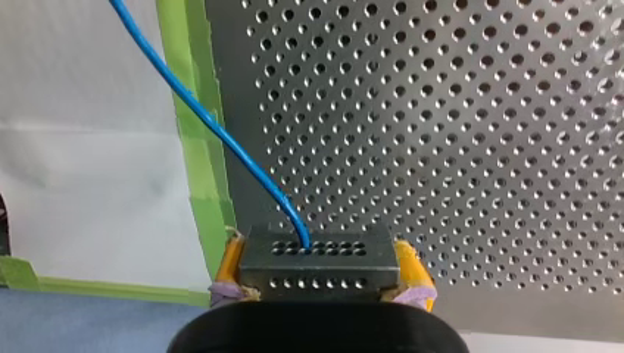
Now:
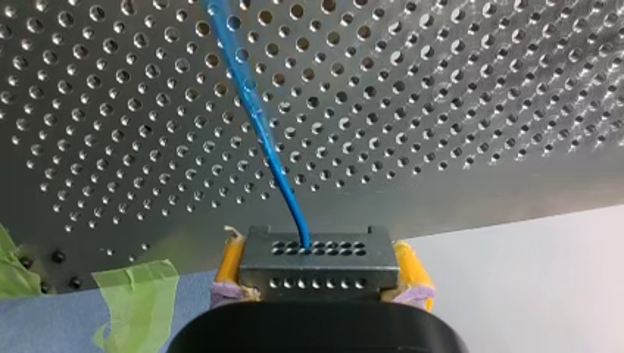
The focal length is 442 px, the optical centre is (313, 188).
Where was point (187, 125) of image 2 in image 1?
[410, 221]
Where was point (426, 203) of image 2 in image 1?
[592, 316]
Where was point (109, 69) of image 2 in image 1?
[368, 175]
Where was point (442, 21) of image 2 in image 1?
out of view
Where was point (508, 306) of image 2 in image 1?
out of view
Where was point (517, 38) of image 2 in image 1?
out of view
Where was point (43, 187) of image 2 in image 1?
hidden
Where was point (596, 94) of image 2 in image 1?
out of view
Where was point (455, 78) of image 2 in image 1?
out of view
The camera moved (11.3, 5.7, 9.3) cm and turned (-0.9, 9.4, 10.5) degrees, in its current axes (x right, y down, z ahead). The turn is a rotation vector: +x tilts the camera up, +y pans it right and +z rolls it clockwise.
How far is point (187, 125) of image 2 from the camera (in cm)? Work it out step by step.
Same point in image 1: (410, 221)
Lens distortion: small
With the camera's turn undone = (410, 221) rotated by (0.9, -9.4, -10.5) degrees = (340, 202)
Disparity in x = 340 - 187 = 153 px
Pixels from centre = 340 - 313 = 27 px
Depth = (focal length * move right - pixels from centre * move ahead) / disparity = (442 * 11.3 - 27 * 9.3) / 153 = (4994.6 - 251.1) / 153 = 4743.5 / 153 = 31.0 cm
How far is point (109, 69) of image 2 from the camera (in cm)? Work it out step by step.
Same point in image 1: (368, 175)
Lens distortion: small
With the camera's turn undone = (368, 175) rotated by (0.9, -9.4, -10.5) degrees = (292, 165)
Disparity in x = 292 - 109 = 183 px
Pixels from centre = 292 - 313 = -21 px
Depth = (focal length * move right - pixels from centre * move ahead) / disparity = (442 * 11.3 - (-21) * 9.3) / 183 = (4994.6 - (-195.3)) / 183 = 5189.9 / 183 = 28.4 cm
